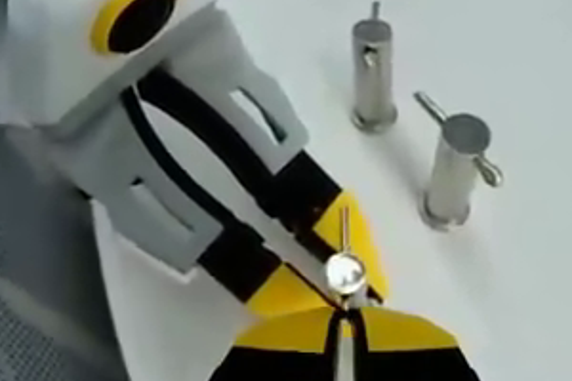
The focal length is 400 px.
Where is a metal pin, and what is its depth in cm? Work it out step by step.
Location: (374, 113)
Endpoints: (374, 2), (374, 132)
Size in pixels = 132 - 2 = 130 px
Real size ~ 7.1 cm
Distance = focal length * real size / size in pixels = 400 * 7.1 / 130 = 21.8 cm
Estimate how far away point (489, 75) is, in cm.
24.6
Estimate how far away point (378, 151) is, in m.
0.22
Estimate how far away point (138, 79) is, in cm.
12.5
